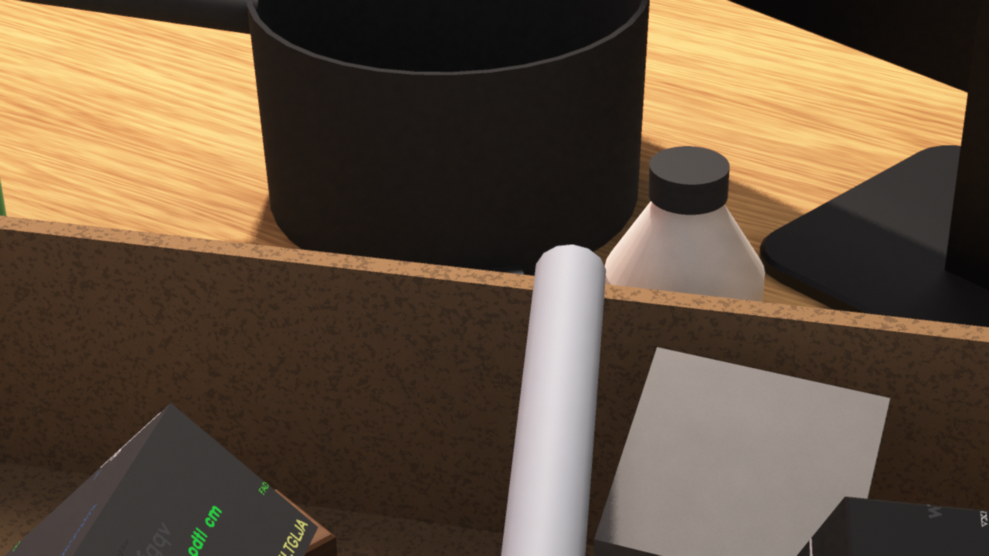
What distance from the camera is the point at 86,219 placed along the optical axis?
3.255 ft

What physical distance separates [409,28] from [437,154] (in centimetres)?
19.3

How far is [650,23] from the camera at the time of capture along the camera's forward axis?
1188 mm

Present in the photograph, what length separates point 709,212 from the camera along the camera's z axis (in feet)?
2.36

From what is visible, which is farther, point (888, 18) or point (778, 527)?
point (888, 18)

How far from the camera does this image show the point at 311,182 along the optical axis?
0.93 meters

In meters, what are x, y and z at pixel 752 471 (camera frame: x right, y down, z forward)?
(0.086, 0.064, 0.638)

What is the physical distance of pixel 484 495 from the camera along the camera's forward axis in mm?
762

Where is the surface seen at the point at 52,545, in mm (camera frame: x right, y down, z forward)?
(-129, 78, 561)

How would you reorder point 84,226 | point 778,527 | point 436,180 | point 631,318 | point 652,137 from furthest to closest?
point 652,137, point 436,180, point 84,226, point 631,318, point 778,527

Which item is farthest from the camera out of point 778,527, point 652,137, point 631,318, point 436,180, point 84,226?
point 652,137

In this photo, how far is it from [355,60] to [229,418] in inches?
13.37

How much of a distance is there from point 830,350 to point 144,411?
279mm

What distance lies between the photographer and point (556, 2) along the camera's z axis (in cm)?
104.3

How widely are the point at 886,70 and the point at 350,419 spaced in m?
0.50

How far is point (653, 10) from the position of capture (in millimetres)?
1205

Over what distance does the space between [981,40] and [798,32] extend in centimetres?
32.5

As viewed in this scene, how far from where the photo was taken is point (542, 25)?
105.5 cm

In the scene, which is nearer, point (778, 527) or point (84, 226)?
point (778, 527)

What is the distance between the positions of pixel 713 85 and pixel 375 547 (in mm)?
449

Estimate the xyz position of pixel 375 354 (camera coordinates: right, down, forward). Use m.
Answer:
(-0.046, 0.029, 0.738)

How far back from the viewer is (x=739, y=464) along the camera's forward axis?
0.64 metres

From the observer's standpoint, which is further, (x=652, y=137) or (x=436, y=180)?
(x=652, y=137)
